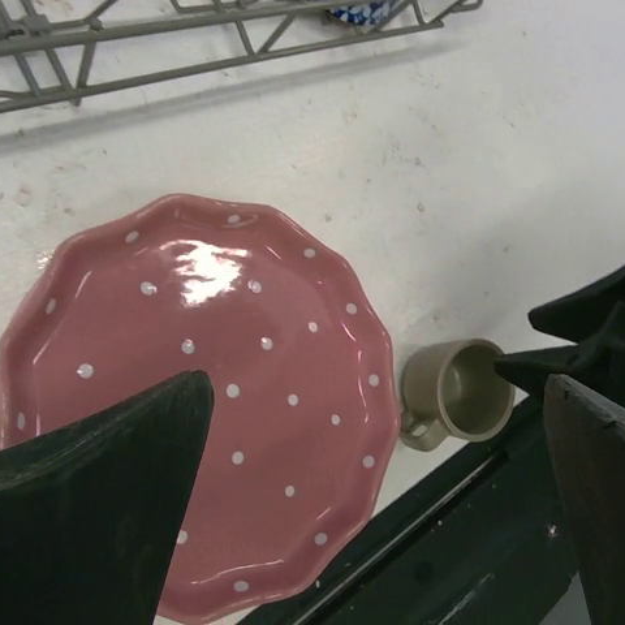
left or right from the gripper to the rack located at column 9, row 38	left
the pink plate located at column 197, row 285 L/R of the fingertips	left
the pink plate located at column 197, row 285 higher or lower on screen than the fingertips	higher
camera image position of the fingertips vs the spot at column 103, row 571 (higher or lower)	higher
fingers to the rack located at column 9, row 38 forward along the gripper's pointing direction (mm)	198
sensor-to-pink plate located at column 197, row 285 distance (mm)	278
